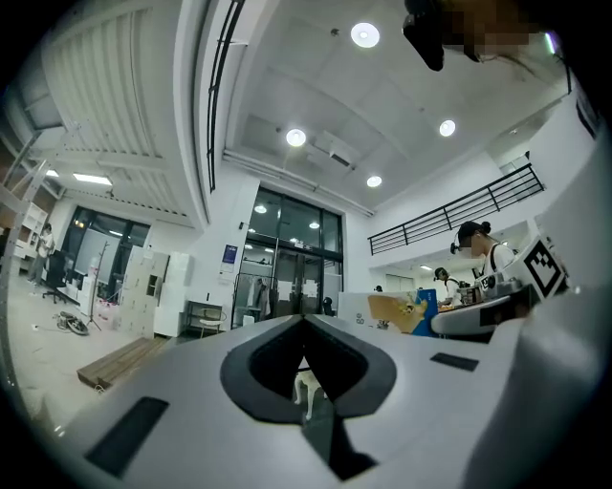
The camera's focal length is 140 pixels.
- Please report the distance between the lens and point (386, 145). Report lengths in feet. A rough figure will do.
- 12 ft
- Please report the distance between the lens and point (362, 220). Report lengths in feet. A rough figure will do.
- 19 ft
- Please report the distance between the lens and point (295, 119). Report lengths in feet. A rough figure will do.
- 11 ft
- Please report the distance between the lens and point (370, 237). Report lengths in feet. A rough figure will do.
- 18 ft
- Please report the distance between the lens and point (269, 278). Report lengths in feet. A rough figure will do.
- 12 ft
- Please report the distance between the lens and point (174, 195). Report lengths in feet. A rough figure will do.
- 7 ft
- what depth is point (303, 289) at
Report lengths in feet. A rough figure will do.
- 13 ft
